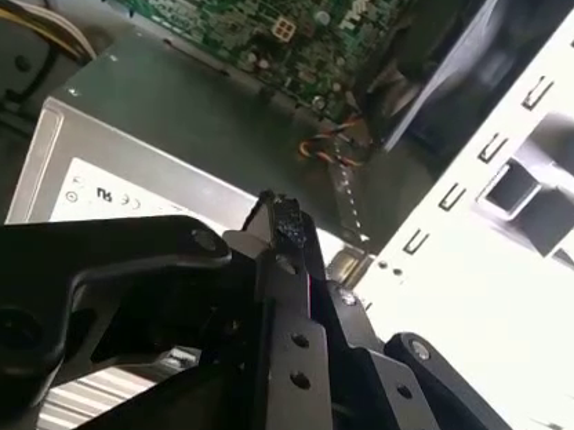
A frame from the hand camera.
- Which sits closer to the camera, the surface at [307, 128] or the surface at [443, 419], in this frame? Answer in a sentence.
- The surface at [443, 419] is nearer the lens.
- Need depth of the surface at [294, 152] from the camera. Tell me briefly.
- 11.5 inches, roughly.
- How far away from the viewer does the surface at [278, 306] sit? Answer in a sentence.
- The surface at [278, 306] sits about 3.8 inches away.
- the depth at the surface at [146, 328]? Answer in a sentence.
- It's about 4.0 inches away.
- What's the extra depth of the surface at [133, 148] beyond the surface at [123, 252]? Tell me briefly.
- 4.5 inches.
